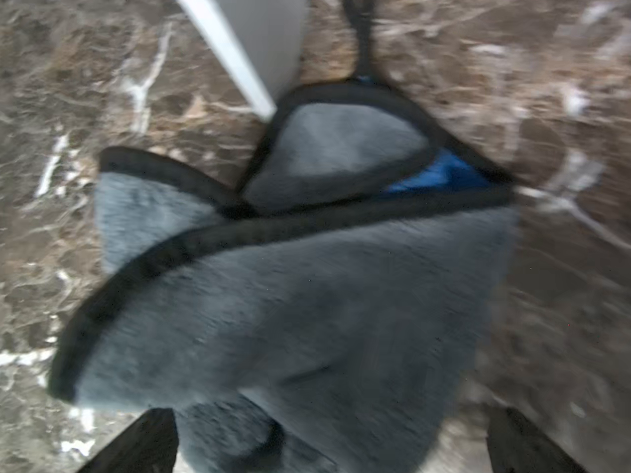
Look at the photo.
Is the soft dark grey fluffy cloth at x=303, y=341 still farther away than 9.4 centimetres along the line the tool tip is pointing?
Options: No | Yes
No

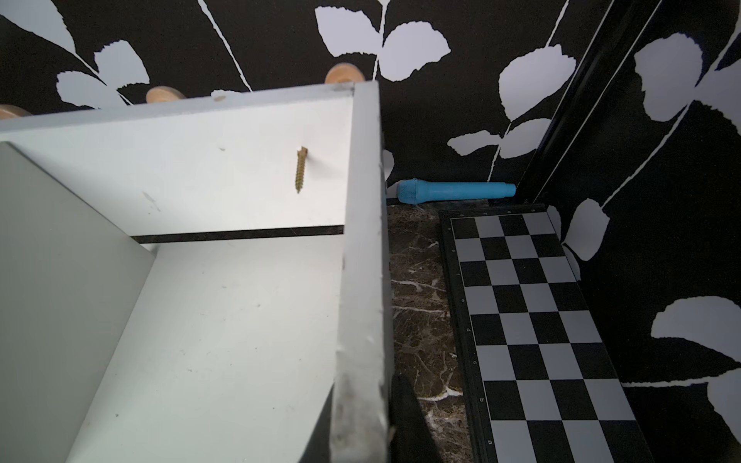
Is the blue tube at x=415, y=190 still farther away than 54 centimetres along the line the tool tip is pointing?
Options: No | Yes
No

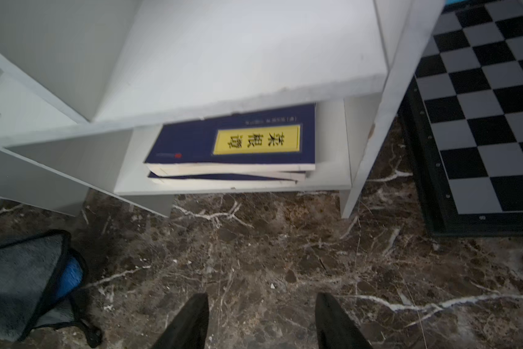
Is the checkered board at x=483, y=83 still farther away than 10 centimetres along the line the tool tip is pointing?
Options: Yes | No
Yes

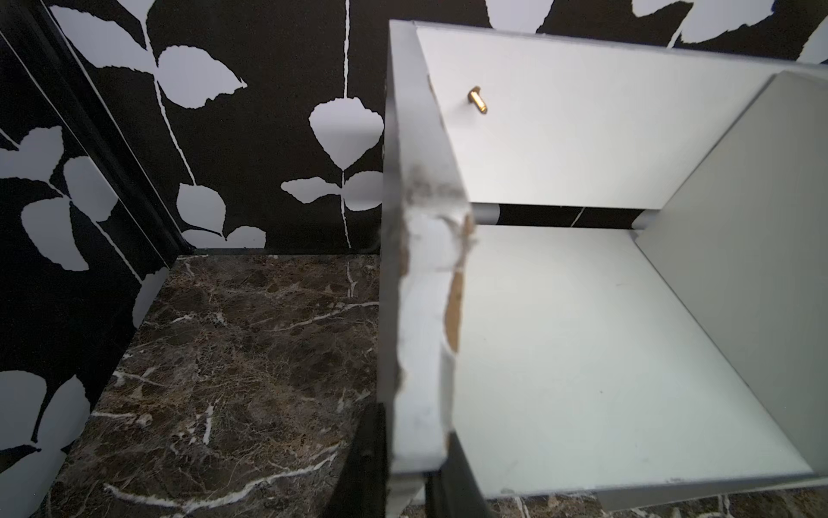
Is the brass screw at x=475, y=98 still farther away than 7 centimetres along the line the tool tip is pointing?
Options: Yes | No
Yes

